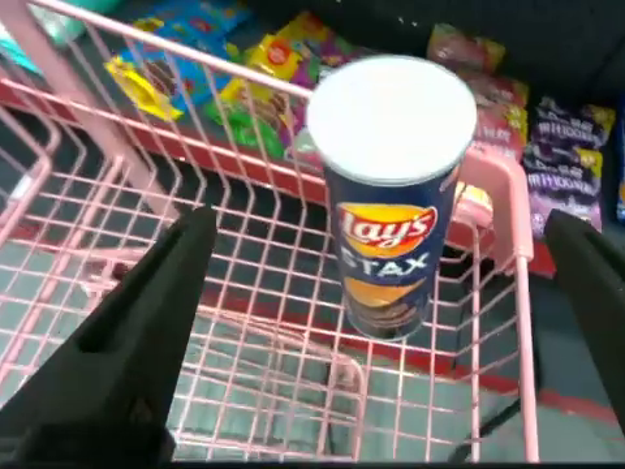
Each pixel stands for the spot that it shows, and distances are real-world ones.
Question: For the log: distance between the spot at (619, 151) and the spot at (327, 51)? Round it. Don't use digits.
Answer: Forty-four centimetres.

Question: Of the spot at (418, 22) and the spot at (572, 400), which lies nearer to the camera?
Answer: The spot at (418, 22).

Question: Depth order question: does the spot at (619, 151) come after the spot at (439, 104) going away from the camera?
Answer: Yes.

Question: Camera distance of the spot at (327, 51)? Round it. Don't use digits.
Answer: Sixty-two centimetres.

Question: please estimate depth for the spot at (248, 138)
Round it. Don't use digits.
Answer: Fifty-two centimetres.

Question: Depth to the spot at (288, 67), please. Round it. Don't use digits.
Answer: Fifty-seven centimetres.

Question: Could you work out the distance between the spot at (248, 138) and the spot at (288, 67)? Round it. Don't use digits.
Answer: Thirteen centimetres.

